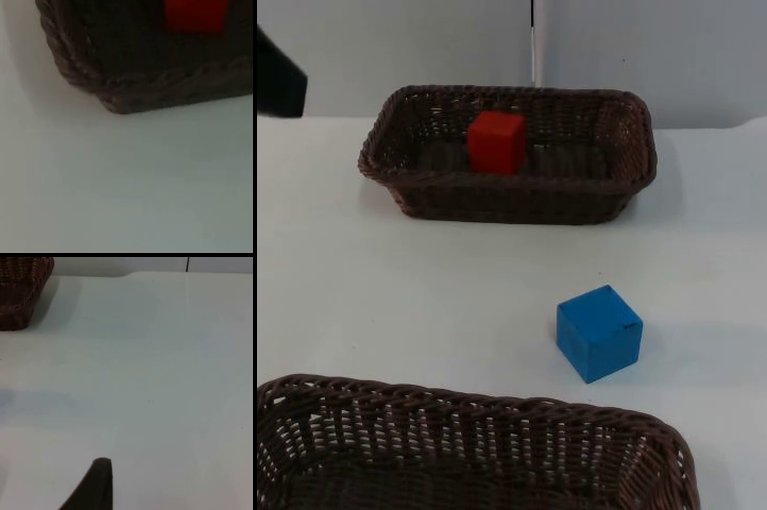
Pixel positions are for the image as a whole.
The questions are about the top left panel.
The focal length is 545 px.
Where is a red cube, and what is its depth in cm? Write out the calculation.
Location: (196, 1)
Edges: (165, 4), (227, 4)
Apparent size = 227 - 165 = 62 px
True size ≈ 5.1 cm
Distance = focal length × true size / apparent size = 545 × 5.1 / 62 = 44.8 cm
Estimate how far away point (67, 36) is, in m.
0.385
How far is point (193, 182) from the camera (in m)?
0.435
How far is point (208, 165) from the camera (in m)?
0.445
